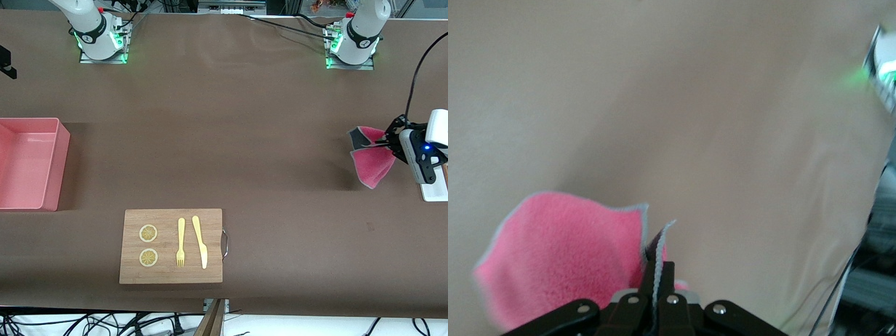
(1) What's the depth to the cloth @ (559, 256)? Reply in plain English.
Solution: As far as I can tell, the cloth @ (559, 256) is 189 millimeters from the camera.
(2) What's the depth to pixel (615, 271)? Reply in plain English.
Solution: As far as I can tell, pixel (615, 271) is 178 millimeters from the camera.
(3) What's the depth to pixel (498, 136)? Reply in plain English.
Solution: As far as I can tell, pixel (498, 136) is 402 millimeters from the camera.
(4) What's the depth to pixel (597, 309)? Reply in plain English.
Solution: As far as I can tell, pixel (597, 309) is 111 millimeters from the camera.
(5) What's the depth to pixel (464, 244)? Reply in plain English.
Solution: As far as I can tell, pixel (464, 244) is 378 millimeters from the camera.
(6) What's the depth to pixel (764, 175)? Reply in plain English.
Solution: As far as I can tell, pixel (764, 175) is 637 millimeters from the camera.
